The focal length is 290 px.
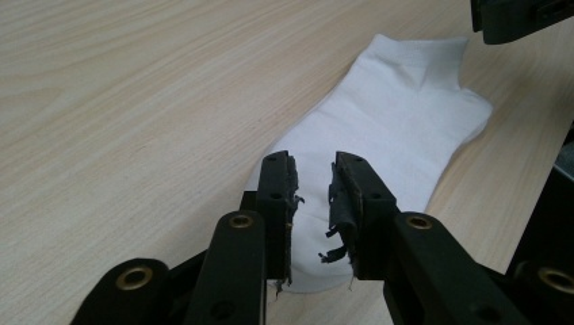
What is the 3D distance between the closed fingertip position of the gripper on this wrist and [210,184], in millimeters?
60

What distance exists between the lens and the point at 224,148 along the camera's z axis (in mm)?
161

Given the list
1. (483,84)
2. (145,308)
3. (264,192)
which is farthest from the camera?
(483,84)

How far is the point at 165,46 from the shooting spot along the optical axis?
18.9 centimetres

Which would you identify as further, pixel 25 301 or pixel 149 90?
pixel 149 90

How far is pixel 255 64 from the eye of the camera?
0.640ft

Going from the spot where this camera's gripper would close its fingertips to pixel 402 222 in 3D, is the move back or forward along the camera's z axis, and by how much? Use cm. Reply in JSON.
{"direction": "back", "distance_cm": 4.3}

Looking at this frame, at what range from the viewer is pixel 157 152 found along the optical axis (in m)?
0.153

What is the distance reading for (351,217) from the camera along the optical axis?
8.1 cm

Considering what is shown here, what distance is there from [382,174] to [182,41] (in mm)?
154

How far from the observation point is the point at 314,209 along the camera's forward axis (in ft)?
0.483

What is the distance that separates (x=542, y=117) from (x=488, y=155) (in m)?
0.074

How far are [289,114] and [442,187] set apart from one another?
101 millimetres

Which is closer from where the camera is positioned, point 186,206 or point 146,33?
point 186,206

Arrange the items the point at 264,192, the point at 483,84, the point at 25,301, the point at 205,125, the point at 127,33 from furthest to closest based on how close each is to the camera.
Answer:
the point at 483,84 → the point at 127,33 → the point at 205,125 → the point at 25,301 → the point at 264,192

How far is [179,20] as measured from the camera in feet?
0.666

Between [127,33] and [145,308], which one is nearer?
[145,308]

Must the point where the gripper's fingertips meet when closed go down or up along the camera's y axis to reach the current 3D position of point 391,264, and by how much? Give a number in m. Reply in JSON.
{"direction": "down", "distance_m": 0.018}

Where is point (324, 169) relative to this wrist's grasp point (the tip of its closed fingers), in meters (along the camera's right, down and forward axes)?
(0.010, -0.004, 0.045)

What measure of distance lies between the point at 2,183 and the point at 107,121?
52mm

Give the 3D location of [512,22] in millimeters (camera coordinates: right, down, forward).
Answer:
(112, -70, 145)

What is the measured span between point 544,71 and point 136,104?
1.065 feet

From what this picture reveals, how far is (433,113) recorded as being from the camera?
0.197 metres

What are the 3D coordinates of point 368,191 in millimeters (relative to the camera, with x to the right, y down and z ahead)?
(22, 8, 80)

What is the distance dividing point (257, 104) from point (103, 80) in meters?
0.089

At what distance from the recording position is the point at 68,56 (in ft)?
0.564

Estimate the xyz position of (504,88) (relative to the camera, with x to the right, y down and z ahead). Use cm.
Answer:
(17.2, -5.9, 23.1)
